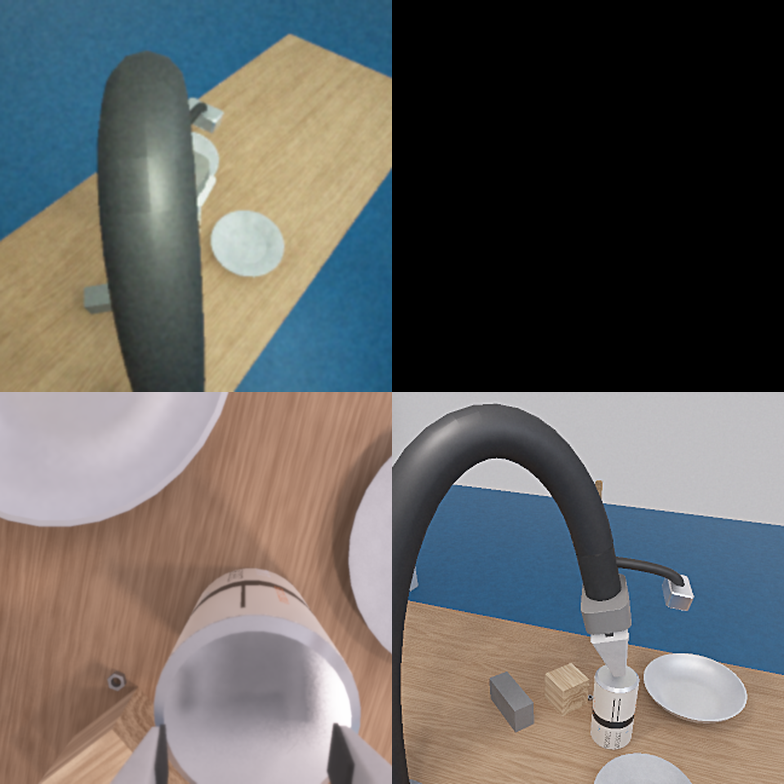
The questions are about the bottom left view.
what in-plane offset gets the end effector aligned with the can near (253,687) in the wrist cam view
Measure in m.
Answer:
Move 0.003 meters to the right and 0.005 meters up to align with the can near (253,687).
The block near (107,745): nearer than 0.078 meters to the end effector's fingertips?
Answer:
no
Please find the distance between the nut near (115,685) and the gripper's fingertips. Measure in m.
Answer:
The fingertips are 0.164 meters from the nut near (115,685).
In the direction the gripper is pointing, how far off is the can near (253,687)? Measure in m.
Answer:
0.020 meters in the pointing direction.
